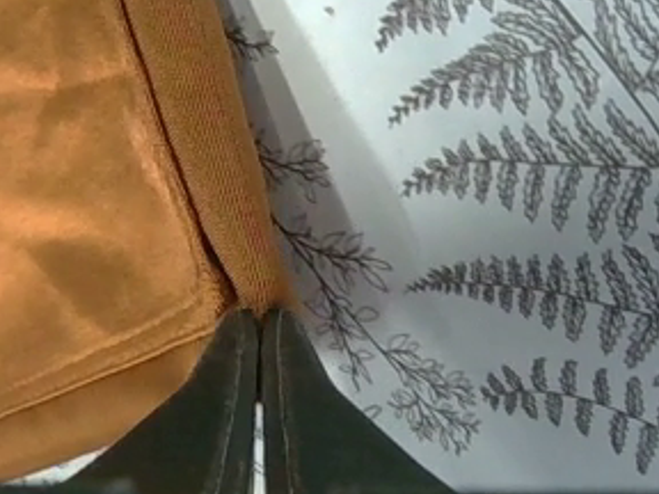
- Give me the range from the camera to pixel column 165, row 232. Answer in inches.
- About 7.3 in.
- Tell me if pixel column 195, row 483 is beyond 5 in from the camera.
- No.
- distance camera pixel column 26, row 284
Answer in inches.
- About 8.3 in.
